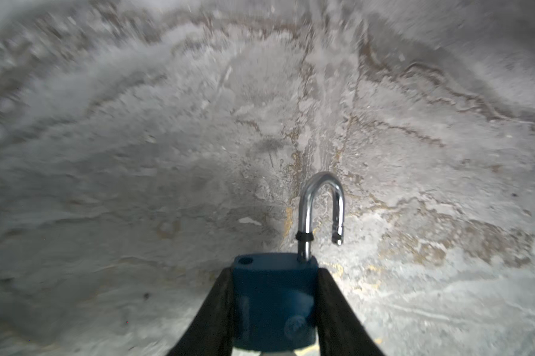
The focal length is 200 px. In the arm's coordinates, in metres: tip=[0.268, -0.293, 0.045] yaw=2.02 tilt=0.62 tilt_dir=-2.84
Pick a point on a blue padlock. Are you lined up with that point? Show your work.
Blue padlock: at (274, 278)
Where the gripper would land if lowered straight down: (275, 285)
Offset right in the picture ~ -0.002 m
Offset up in the picture ~ 0.008 m
Picture right, in the arm's axes = (cos(yaw), sin(yaw)) = (cos(2.02), sin(2.02)) = (-0.434, 0.901)
Picture up, in the arm's axes = (-sin(yaw), cos(yaw)) = (-0.901, -0.434)
Move = offset right * picture right + offset up * picture up = -0.002 * (-0.434, 0.901) + 0.008 * (-0.901, -0.434) = (-0.006, -0.005) m
New position = tip + move = (0.268, -0.293) + (-0.006, -0.005) = (0.262, -0.298) m
Distance to move = sqrt((-0.006)**2 + (-0.005)**2) = 0.008 m
Lined up (within 0.02 m)? 0.008 < 0.02, so yes
